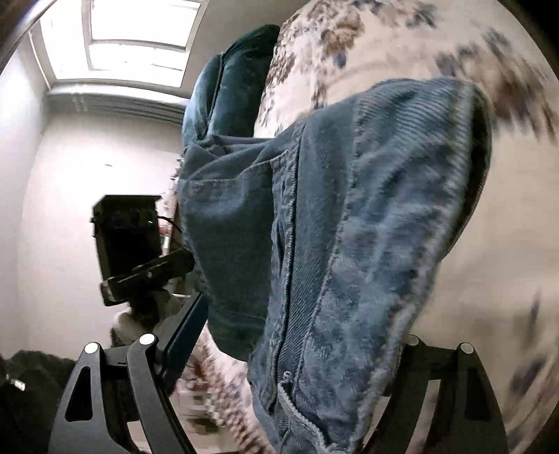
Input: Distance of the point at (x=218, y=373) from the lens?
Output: 18.0 inches
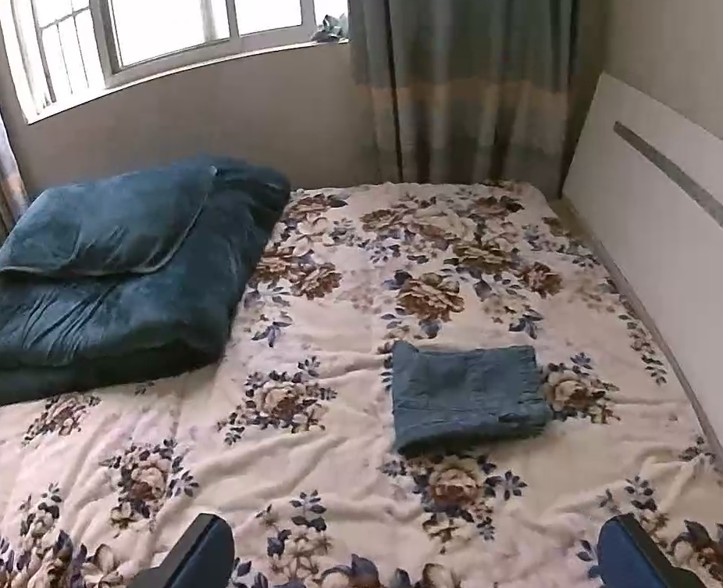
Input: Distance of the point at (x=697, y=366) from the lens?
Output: 32.1 inches
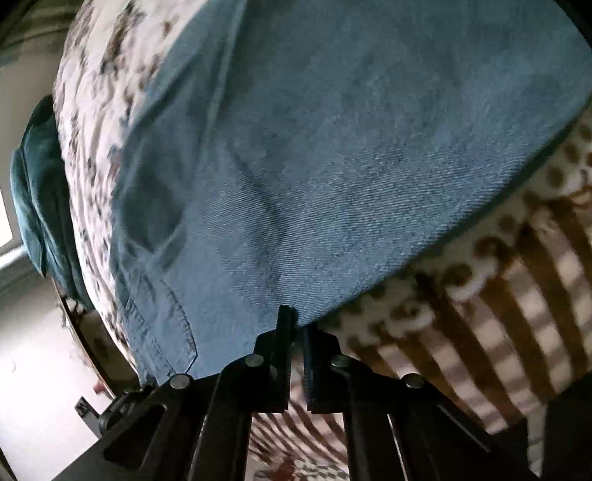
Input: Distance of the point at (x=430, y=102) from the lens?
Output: 2.7 inches
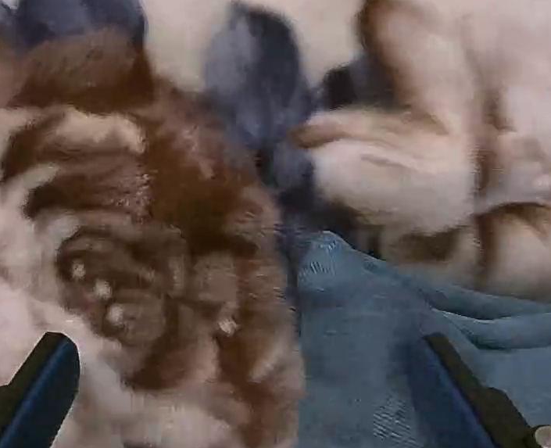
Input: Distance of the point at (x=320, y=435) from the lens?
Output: 5.4 inches
